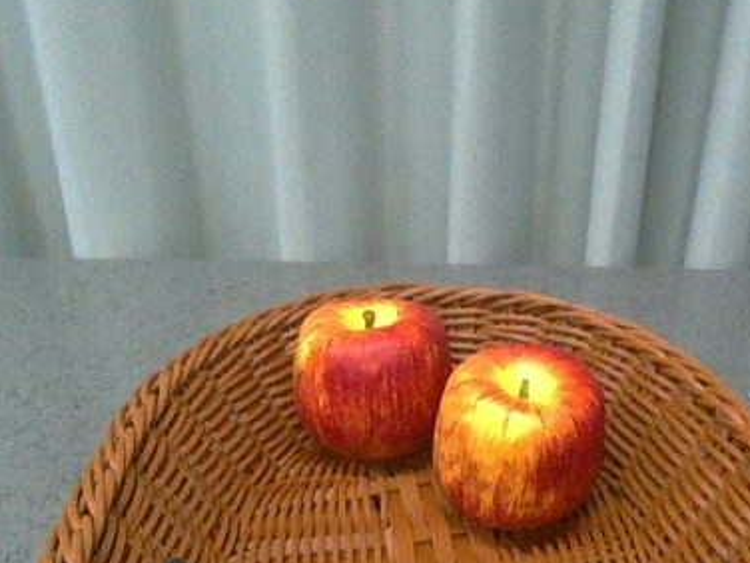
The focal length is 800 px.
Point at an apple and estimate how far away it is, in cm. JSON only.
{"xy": [517, 450], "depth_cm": 28.5}
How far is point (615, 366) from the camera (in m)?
0.359
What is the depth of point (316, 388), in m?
0.325
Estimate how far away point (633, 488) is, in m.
0.333
